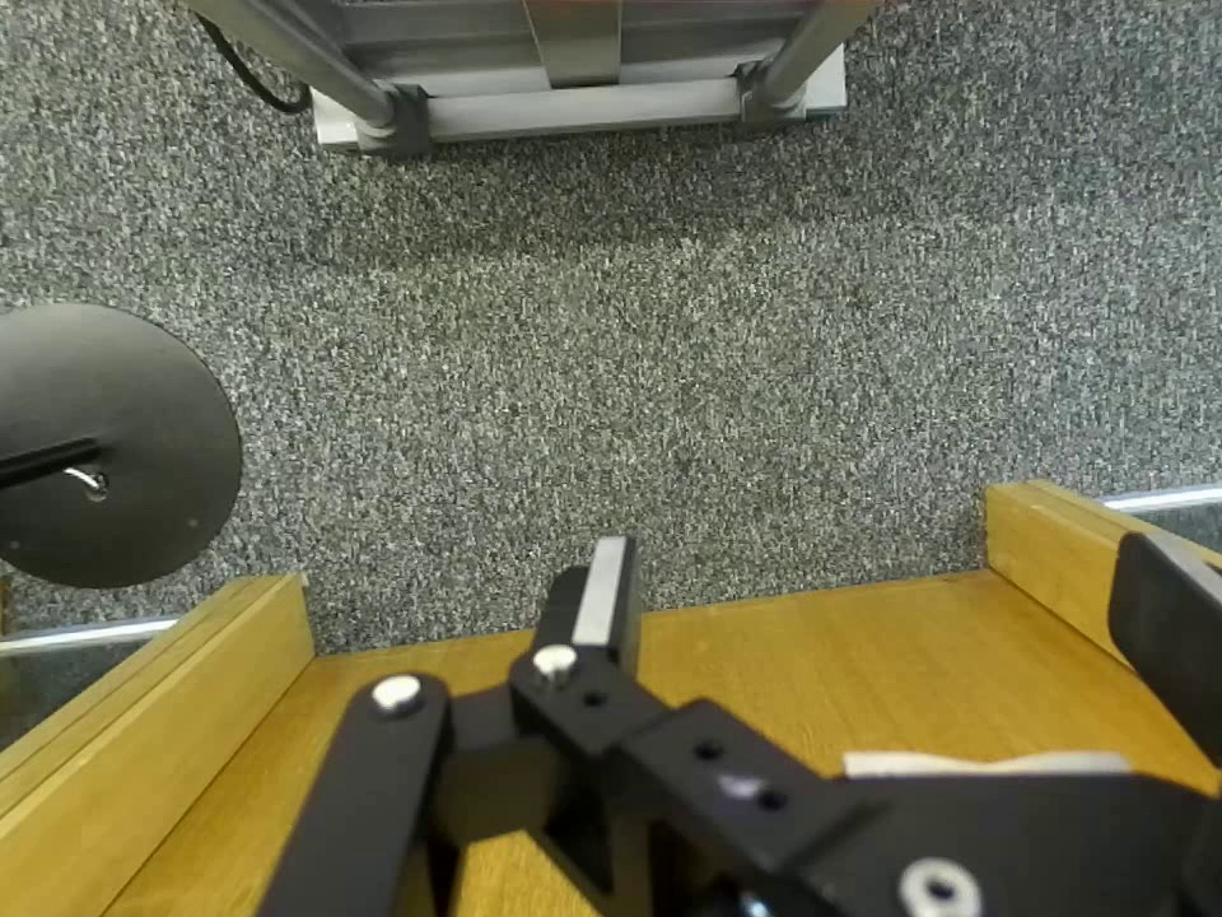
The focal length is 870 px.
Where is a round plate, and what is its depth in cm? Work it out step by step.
Location: (70, 371)
Edge pixels: (85, 306), (85, 586)
Size in the image = 586 − 306 = 280 px
True size ≈ 34.7 cm
Depth = focal length × true size ÷ size in the image = 870 × 34.7 ÷ 280 = 107.8 cm
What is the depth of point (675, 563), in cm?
117.1
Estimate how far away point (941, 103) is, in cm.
109.4
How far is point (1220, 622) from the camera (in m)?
0.124
